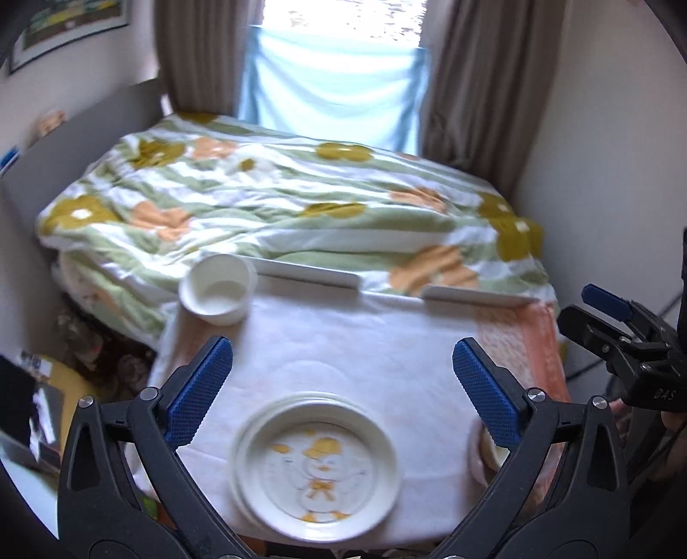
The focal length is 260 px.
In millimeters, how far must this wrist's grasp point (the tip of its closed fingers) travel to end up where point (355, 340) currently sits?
266

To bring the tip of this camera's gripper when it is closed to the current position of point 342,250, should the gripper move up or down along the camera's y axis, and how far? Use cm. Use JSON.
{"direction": "up", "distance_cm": 7.2}

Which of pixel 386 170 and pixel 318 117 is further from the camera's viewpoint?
pixel 318 117

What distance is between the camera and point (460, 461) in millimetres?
263

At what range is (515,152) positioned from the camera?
112.4 centimetres

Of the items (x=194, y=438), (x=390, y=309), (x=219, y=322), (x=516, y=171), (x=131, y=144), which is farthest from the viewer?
(x=516, y=171)

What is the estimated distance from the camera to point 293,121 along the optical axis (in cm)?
139.2

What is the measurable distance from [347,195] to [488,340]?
0.686 metres

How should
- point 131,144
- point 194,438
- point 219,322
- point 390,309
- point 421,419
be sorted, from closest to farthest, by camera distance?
point 194,438, point 421,419, point 219,322, point 390,309, point 131,144

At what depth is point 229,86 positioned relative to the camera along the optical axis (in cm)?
113.7

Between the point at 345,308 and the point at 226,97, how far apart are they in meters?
1.438

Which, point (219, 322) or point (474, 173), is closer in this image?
point (219, 322)

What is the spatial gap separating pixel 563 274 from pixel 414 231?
0.750 metres

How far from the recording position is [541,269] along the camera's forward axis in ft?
2.478

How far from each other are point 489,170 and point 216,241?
4.705 ft

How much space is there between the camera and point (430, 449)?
276mm

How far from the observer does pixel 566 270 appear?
0.830m

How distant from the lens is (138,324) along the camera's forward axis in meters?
0.513

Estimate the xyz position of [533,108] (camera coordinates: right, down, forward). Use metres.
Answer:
(0.990, -0.809, 0.935)

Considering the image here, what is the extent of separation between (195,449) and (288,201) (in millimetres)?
792

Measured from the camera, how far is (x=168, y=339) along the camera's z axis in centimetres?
30.0

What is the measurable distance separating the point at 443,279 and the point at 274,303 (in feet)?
1.685

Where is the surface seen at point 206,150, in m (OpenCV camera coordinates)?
(-0.631, -0.523, 1.027)

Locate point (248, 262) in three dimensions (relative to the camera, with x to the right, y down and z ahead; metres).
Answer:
(-0.157, -0.002, 0.422)

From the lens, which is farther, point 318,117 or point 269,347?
point 318,117

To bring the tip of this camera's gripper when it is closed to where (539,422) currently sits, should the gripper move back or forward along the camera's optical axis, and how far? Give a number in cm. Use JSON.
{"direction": "back", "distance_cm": 8.1}

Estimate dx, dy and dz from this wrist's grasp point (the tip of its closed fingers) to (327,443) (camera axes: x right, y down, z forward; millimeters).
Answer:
(-18, 175, 128)
